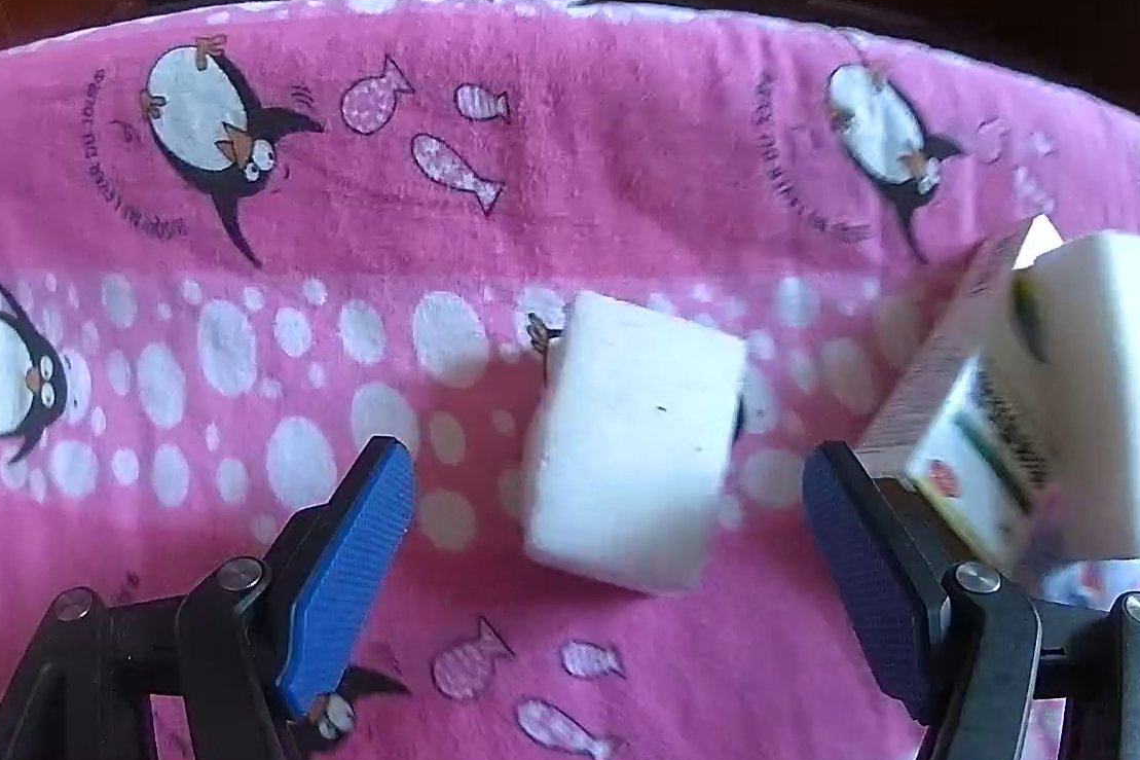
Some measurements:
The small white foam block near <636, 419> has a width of 41 mm.
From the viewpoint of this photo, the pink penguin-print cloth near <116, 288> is 140 mm away.
